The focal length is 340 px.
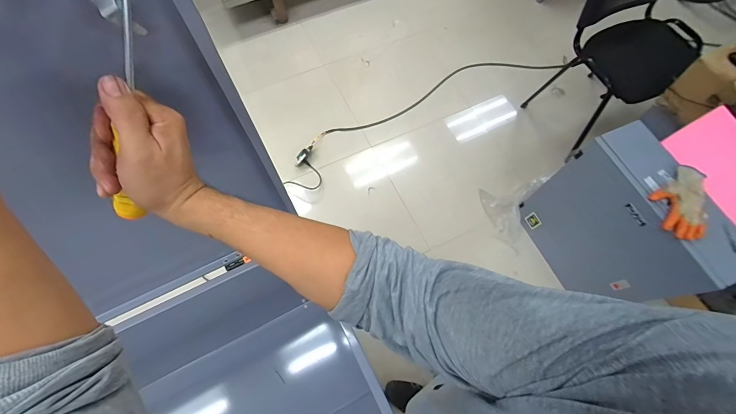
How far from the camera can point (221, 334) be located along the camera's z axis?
1.918m

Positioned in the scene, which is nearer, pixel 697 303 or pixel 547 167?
pixel 697 303

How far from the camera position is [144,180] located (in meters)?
0.275

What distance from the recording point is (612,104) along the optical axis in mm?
1446

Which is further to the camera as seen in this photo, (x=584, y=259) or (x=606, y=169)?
(x=584, y=259)

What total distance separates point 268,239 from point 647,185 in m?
1.116

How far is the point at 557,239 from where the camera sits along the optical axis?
1.400m

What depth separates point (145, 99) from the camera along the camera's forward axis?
0.284 m

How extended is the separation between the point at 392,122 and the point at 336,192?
51.8 centimetres

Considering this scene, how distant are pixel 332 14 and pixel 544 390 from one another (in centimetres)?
215.2

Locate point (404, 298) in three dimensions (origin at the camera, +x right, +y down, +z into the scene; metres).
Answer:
(0.034, 0.085, 0.312)

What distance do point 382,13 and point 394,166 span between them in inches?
38.11

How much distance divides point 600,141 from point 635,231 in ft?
0.969

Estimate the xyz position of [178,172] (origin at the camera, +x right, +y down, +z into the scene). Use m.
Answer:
(-0.165, -0.030, 0.292)

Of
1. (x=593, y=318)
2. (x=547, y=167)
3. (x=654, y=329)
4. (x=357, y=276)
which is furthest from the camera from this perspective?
(x=547, y=167)

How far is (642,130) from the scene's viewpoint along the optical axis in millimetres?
1023

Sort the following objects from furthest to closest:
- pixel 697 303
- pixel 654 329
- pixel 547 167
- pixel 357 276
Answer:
pixel 547 167
pixel 697 303
pixel 357 276
pixel 654 329

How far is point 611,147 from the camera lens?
1022mm

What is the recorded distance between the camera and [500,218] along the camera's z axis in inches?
60.33

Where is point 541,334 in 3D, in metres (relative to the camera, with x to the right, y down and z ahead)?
(0.119, 0.087, 0.231)

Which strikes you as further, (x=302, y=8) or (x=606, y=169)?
(x=302, y=8)

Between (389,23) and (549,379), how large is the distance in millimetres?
2106

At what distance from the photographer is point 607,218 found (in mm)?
1116
